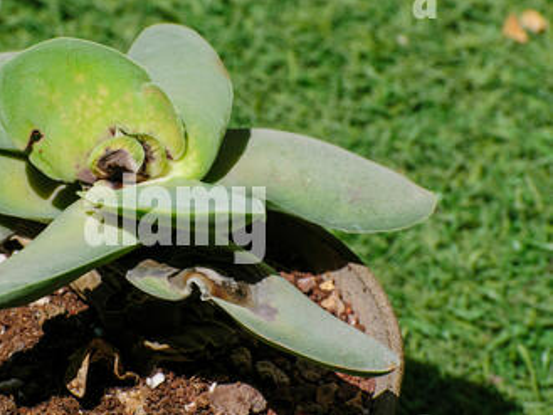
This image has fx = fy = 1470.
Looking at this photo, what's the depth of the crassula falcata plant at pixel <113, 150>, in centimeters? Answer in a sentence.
Seen from the camera, the crassula falcata plant at pixel <113, 150> lies at a depth of 47.8 cm.
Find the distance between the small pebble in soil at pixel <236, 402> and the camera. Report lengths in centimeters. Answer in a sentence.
The small pebble in soil at pixel <236, 402> appears at a camera distance of 51.8 cm.
